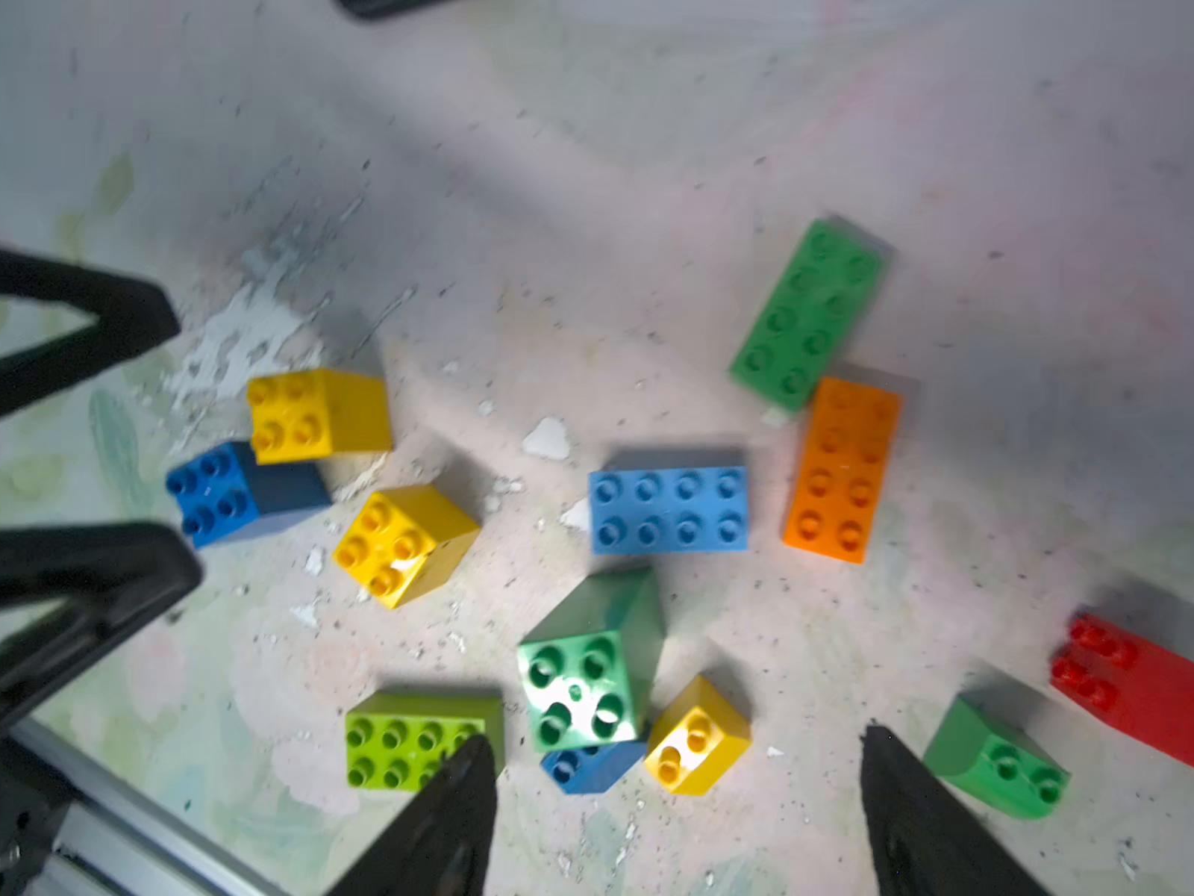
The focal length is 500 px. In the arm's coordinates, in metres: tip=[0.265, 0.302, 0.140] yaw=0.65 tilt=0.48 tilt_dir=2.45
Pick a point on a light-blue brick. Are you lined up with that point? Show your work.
Light-blue brick: at (670, 510)
Going straight down, the gripper lands at: (702, 588)
Error right in the image ≈ -0.012 m
Error up in the image ≈ 0.033 m
Image right, in the arm's axes = (cos(yaw), sin(yaw)) = (cos(0.65), sin(0.65)) = (0.796, 0.605)
Image up, in the arm's axes = (-sin(yaw), cos(yaw)) = (-0.605, 0.796)
Move = error right * image right + error up * image up = -0.012 * (0.796, 0.605) + 0.033 * (-0.605, 0.796) = (-0.030, 0.019) m
Target = tip + move = (0.265, 0.302) + (-0.030, 0.019) = (0.235, 0.321) m
Distance to move = sqrt((-0.030)^2 + 0.019^2) = 0.036 m
Lined up (within 0.02 m)? 0.036 >= 0.02, so no
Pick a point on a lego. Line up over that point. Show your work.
Lego: at (586, 674)
Going straight down, the gripper lands at: (702, 588)
Error right in the image ≈ -0.029 m
Error up in the image ≈ -0.005 m
Image right, in the arm's axes = (cos(yaw), sin(yaw)) = (cos(0.65), sin(0.65)) = (0.796, 0.605)
Image up, in the arm's axes = (-sin(yaw), cos(yaw)) = (-0.605, 0.796)
Move = error right * image right + error up * image up = -0.029 * (0.796, 0.605) + (-0.005) * (-0.605, 0.796) = (-0.020, -0.022) m
Target = tip + move = (0.265, 0.302) + (-0.020, -0.022) = (0.245, 0.280) m
Distance to move = sqrt((-0.020)^2 + (-0.022)^2) = 0.030 m
Lined up to begin with (within 0.02 m)? 0.030 >= 0.02, so no
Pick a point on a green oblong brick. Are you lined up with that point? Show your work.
Green oblong brick: at (810, 310)
Going straight down, the gripper lands at: (702, 588)
Error right in the image ≈ 0.042 m
Error up in the image ≈ 0.106 m
Image right, in the arm's axes = (cos(yaw), sin(yaw)) = (cos(0.65), sin(0.65)) = (0.796, 0.605)
Image up, in the arm's axes = (-sin(yaw), cos(yaw)) = (-0.605, 0.796)
Move = error right * image right + error up * image up = 0.042 * (0.796, 0.605) + 0.106 * (-0.605, 0.796) = (-0.031, 0.110) m
Target = tip + move = (0.265, 0.302) + (-0.031, 0.110) = (0.234, 0.412) m
Distance to move = sqrt((-0.031)^2 + 0.110^2) = 0.114 m
Lined up (within 0.02 m)? 0.114 >= 0.02, so no
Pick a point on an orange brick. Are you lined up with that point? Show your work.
Orange brick: at (842, 469)
Going straight down, the gripper lands at: (702, 588)
Error right in the image ≈ 0.055 m
Error up in the image ≈ 0.050 m
Image right, in the arm's axes = (cos(yaw), sin(yaw)) = (cos(0.65), sin(0.65)) = (0.796, 0.605)
Image up, in the arm's axes = (-sin(yaw), cos(yaw)) = (-0.605, 0.796)
Move = error right * image right + error up * image up = 0.055 * (0.796, 0.605) + 0.050 * (-0.605, 0.796) = (0.014, 0.073) m
Target = tip + move = (0.265, 0.302) + (0.014, 0.073) = (0.279, 0.375) m
Distance to move = sqrt(0.014^2 + 0.073^2) = 0.074 m
Lined up (within 0.02 m)? 0.074 >= 0.02, so no
